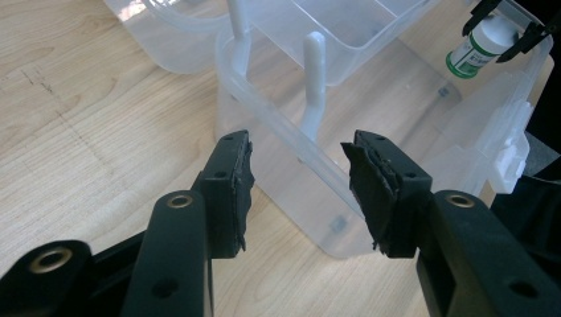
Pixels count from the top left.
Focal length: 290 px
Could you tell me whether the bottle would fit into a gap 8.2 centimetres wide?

yes

